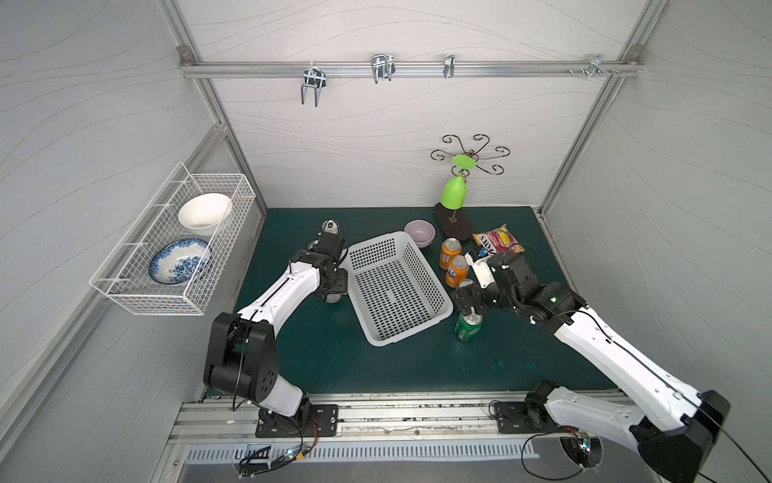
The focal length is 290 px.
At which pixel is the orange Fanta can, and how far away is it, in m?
(450, 247), 0.993 m
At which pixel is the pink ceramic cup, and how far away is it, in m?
(423, 232), 1.130 m
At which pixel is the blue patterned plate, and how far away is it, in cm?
(175, 262), 66.3 cm
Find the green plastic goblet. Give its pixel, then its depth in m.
(452, 197), 1.006 m
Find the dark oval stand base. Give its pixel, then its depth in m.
(452, 223), 1.186 m
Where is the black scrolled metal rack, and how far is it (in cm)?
(467, 159), 95.1 cm
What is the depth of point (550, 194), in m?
1.208
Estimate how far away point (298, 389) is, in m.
0.646
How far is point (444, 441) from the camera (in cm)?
73.0
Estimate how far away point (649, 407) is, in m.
0.421
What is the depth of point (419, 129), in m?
0.998
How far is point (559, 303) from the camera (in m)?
0.505
